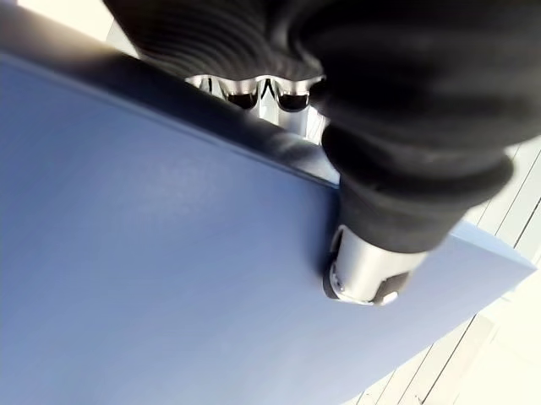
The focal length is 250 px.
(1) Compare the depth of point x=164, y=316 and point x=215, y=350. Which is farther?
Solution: Point x=215, y=350.
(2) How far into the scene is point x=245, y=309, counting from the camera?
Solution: ~10.6 centimetres.
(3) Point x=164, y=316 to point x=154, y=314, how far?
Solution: ~0.4 centimetres.
